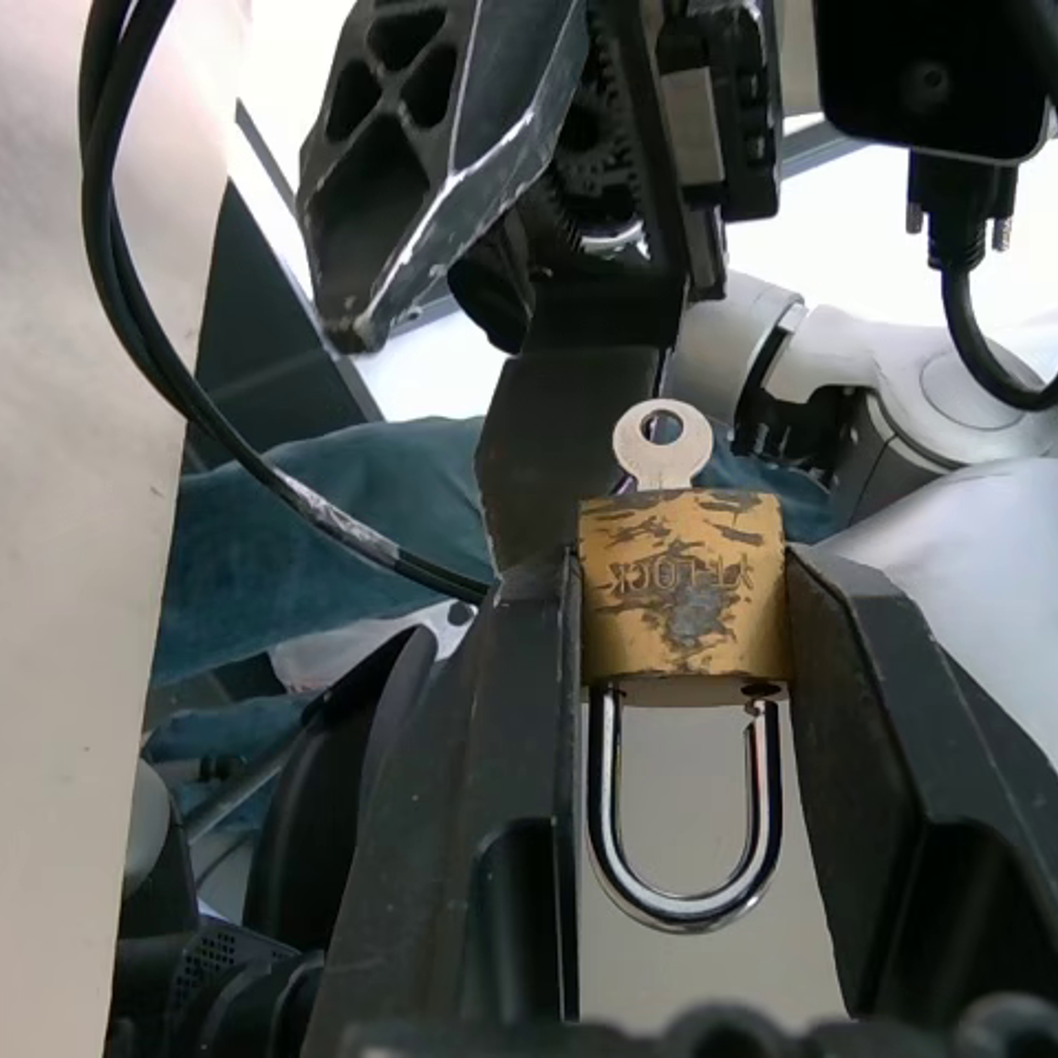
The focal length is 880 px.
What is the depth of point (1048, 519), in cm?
24.0
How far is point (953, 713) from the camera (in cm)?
6.8
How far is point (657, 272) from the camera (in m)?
0.164
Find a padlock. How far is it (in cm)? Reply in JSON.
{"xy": [682, 589], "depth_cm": 9.1}
